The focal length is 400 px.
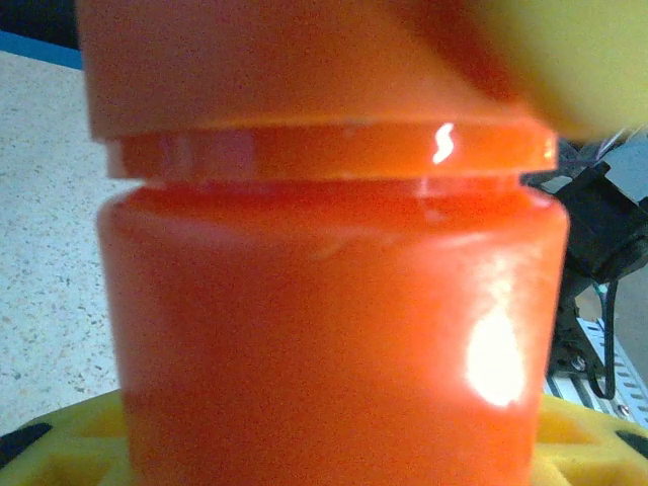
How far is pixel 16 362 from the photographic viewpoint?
9.57 inches

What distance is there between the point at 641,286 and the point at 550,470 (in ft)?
2.002

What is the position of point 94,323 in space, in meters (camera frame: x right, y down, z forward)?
(-0.161, 0.057, 0.275)

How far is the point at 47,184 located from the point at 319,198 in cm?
38.9

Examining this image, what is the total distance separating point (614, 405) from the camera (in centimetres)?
35.9

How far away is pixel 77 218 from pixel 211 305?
34.7cm

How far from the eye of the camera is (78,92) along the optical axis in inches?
17.70

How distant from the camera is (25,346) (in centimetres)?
25.1

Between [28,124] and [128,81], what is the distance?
45.1 cm

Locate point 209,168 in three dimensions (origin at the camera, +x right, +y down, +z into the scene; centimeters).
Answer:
(-1.4, -0.9, 4.7)

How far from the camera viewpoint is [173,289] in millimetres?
46

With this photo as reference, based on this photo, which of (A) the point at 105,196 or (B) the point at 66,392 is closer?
(B) the point at 66,392

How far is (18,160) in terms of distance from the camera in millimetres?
355

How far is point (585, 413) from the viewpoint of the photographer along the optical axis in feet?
0.219

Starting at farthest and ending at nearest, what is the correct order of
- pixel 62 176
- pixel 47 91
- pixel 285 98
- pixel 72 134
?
1. pixel 47 91
2. pixel 72 134
3. pixel 62 176
4. pixel 285 98

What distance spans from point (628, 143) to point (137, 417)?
406 millimetres

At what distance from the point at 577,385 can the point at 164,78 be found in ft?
1.444

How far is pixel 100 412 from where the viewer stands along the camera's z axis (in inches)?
2.67

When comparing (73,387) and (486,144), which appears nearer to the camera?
(486,144)

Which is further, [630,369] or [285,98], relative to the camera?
[630,369]

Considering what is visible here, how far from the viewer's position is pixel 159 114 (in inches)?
1.81

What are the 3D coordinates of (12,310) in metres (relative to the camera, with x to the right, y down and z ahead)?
(-0.211, 0.046, 0.264)

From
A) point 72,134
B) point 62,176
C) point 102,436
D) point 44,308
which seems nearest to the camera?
point 102,436
